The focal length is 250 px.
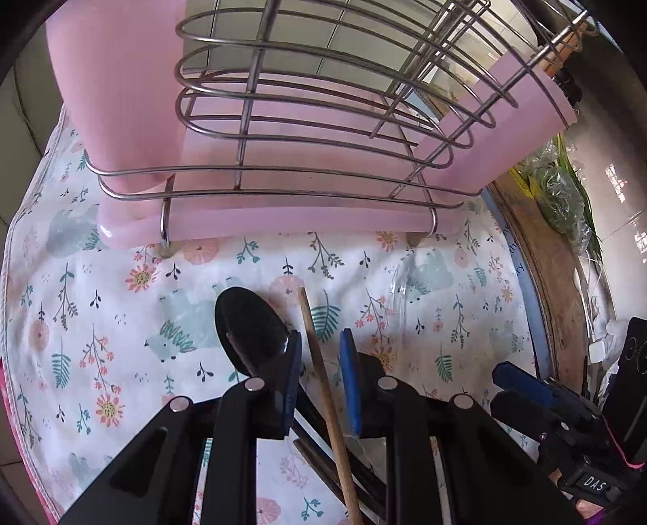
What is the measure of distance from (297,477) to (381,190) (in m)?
0.18

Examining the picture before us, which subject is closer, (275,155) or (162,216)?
(162,216)

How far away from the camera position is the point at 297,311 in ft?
0.47

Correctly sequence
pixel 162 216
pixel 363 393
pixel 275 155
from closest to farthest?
1. pixel 363 393
2. pixel 162 216
3. pixel 275 155

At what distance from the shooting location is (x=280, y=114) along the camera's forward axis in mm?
147

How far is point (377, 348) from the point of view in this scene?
15.4 centimetres

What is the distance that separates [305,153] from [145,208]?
0.10m

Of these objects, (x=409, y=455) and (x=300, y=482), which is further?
(x=300, y=482)

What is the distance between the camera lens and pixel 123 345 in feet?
0.34

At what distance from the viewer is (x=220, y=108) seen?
0.436ft

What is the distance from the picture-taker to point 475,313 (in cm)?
19.5

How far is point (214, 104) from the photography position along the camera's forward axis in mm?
133

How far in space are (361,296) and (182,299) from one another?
0.365 feet

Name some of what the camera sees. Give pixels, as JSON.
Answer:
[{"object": "pink wire utensil rack", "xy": [303, 121]}, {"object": "floral-clothed table", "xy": [101, 323]}]

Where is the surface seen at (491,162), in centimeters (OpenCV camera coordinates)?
(11.0, -7.3, 12.3)

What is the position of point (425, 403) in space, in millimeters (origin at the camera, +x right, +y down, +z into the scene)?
(34, 42, 69)

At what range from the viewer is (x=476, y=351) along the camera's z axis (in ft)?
0.60

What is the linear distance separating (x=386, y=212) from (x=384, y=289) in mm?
53
